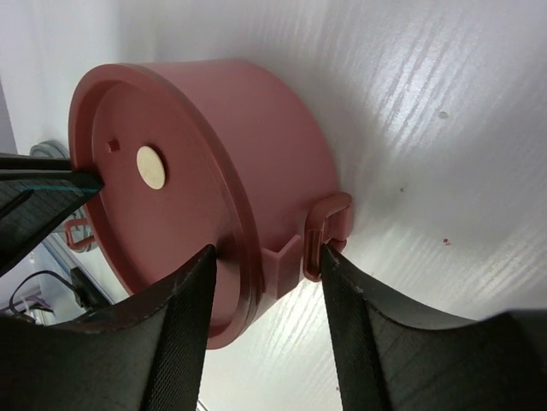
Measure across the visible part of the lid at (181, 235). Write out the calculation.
Actual span ~ 13.2 cm
Endpoints: (97, 67), (232, 338)
Span in the image = sqrt((232 - 97)**2 + (338 - 67)**2) = 303 px
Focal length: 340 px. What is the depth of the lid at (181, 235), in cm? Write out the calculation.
Distance from the camera = focal length * actual span / span in the image = 340 * 13.2 / 303 = 14.8 cm
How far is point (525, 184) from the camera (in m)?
0.118
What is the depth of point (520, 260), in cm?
12.7
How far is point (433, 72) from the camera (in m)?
0.124
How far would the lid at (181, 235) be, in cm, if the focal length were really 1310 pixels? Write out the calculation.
Distance from the camera = focal length * actual span / span in the image = 1310 * 13.2 / 303 = 57.1 cm
